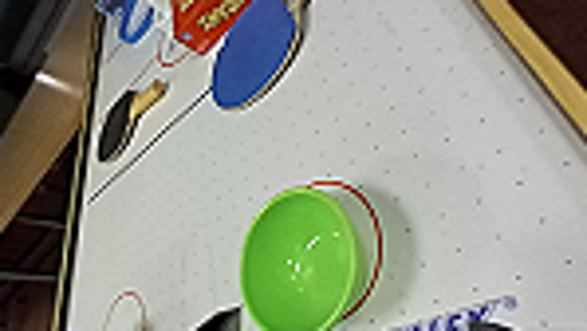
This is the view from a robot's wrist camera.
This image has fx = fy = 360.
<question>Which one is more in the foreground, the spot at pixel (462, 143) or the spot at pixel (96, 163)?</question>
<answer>spot at pixel (462, 143)</answer>
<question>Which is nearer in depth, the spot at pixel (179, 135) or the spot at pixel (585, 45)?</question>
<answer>spot at pixel (179, 135)</answer>
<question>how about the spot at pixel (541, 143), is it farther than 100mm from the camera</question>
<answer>yes</answer>
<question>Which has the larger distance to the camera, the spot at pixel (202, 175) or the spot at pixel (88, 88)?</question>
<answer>spot at pixel (88, 88)</answer>
